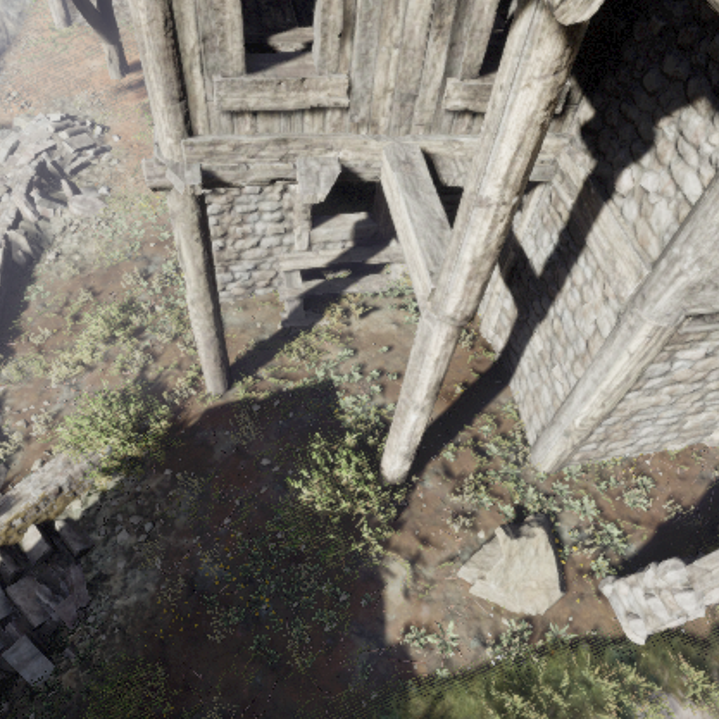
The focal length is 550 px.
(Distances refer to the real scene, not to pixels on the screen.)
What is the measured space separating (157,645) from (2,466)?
4.32m

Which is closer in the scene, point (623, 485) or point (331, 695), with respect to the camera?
point (331, 695)

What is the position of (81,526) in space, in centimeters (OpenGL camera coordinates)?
(-427, -261, -827)

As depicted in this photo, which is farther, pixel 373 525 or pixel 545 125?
pixel 373 525

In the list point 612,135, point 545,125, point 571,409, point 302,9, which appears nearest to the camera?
point 545,125

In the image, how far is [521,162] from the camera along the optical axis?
405 cm

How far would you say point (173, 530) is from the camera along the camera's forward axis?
8.01 m

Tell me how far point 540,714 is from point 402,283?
7.30 meters

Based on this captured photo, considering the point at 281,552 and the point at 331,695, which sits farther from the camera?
the point at 281,552

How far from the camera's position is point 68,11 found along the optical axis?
21.1m

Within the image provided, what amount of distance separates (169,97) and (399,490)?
5544 millimetres

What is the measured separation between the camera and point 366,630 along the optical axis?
267 inches

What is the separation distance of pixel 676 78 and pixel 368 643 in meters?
6.87

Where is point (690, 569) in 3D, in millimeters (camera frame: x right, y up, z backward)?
(3635, -2322, -5769)

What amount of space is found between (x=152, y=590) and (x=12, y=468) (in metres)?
3.58

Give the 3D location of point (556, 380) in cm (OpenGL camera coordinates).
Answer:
(268, -32, -750)

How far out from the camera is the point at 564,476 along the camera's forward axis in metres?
7.98

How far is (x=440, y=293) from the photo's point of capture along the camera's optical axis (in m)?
5.17

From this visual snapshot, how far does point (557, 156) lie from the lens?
7.08 meters

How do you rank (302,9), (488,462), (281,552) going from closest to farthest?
(281,552) < (488,462) < (302,9)

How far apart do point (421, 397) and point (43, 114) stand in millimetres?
15538

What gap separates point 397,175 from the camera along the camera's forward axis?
6283 mm

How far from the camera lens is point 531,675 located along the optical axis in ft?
20.4
